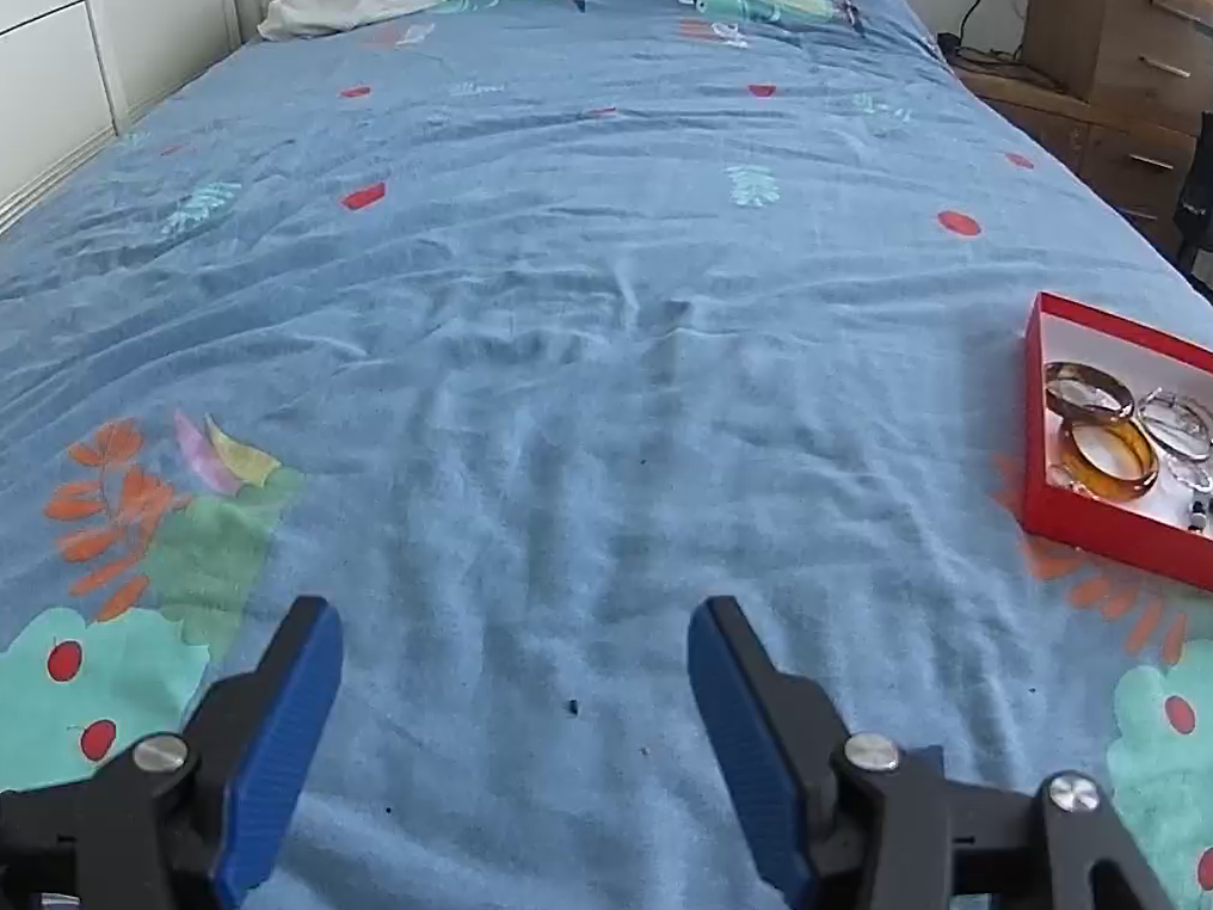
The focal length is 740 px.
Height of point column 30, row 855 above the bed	20 centimeters
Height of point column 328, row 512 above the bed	0 centimeters
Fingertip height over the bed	16 centimeters
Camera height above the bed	27 centimeters
